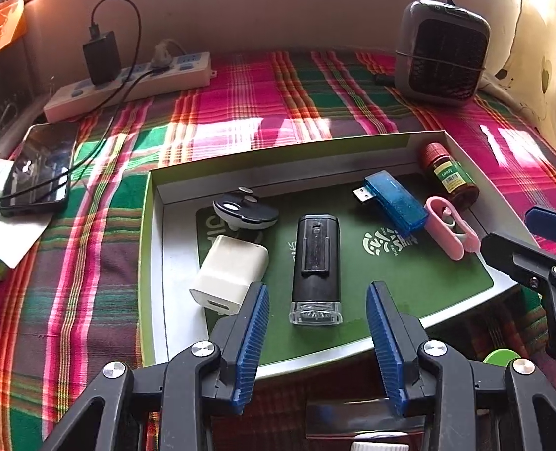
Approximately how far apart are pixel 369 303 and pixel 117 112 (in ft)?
1.223

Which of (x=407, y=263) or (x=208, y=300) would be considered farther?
(x=407, y=263)

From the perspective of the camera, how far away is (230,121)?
0.985 feet

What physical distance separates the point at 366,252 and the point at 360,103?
8.44 inches

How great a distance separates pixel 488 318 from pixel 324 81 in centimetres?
34.1

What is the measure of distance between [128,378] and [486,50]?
1.432ft

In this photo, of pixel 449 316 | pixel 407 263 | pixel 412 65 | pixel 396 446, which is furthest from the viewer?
pixel 412 65

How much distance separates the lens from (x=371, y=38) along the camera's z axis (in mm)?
438

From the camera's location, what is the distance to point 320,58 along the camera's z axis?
1.414ft

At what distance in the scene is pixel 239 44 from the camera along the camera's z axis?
43.7 cm

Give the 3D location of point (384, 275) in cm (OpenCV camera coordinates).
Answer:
(6.7, 3.2, 18.4)

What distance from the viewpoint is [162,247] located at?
199 millimetres

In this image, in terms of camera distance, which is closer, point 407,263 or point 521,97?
point 407,263

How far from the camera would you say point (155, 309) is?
0.156 metres

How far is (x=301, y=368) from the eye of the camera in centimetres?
11.7

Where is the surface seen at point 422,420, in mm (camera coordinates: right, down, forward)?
(62, 91, 107)

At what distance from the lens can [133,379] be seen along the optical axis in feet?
0.240

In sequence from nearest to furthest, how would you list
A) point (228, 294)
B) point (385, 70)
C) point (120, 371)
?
point (120, 371)
point (228, 294)
point (385, 70)

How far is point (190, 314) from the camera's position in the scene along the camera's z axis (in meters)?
0.170

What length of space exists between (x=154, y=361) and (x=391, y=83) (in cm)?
41.0

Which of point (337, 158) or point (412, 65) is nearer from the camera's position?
point (337, 158)

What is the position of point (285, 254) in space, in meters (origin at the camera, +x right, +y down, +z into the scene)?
(0.005, 0.019, 0.196)

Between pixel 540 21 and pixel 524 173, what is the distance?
1.253 ft
